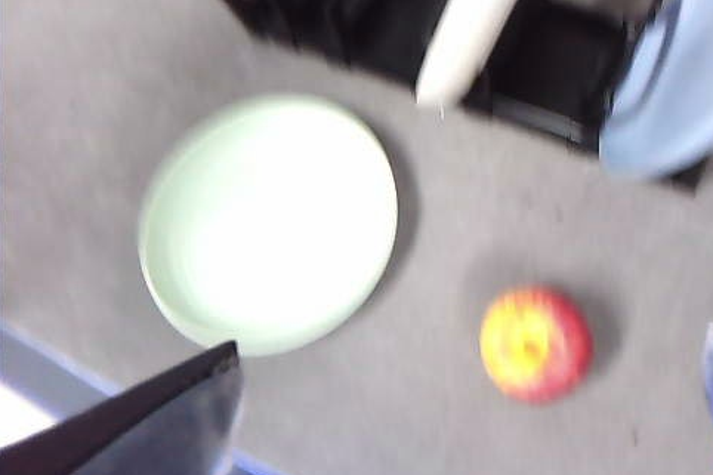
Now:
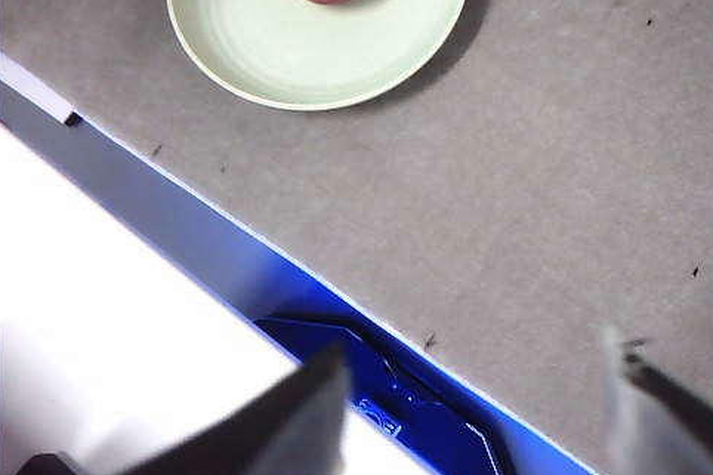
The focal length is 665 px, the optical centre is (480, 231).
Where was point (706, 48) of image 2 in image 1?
[611, 231]
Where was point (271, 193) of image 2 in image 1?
[252, 425]
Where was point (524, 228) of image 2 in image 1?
[477, 423]
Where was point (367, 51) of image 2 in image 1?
[321, 281]
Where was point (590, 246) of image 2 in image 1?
[538, 431]
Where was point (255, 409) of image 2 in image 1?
on the gripper
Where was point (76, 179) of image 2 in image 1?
hidden
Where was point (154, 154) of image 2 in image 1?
hidden
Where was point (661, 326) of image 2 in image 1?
out of view
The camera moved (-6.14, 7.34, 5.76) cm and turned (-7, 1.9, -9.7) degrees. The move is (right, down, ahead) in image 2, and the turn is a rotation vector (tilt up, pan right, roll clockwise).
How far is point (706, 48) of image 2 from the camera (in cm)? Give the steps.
Match in image 1: (611, 231)
Lens distortion: small
With the camera's turn undone = (611, 231) rotated by (7, -1.9, 9.7) degrees = (594, 170)
Disparity in y = 170 - 48 = 122 px
Pixels from centre = 170 - 231 = -61 px
Depth = (focal length * move down - pixels from centre * move ahead) / disparity = (665 * 7.34 - (-61) * 5.76) / 122 = (4881.1 - (-351.36)) / 122 = 5232.46 / 122 = 42.9 cm
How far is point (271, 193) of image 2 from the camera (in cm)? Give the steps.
Match in image 1: (252, 425)
Lens distortion: small
With the camera's turn undone = (252, 425) rotated by (7, -1.9, 9.7) degrees = (211, 300)
Disparity in y = 300 - 193 = 107 px
Pixels from centre = 300 - 231 = 69 px
Depth = (focal length * move down - pixels from centre * move ahead) / disparity = (665 * 7.34 - 69 * 5.76) / 107 = (4881.1 - 397.44) / 107 = 4483.66 / 107 = 41.9 cm
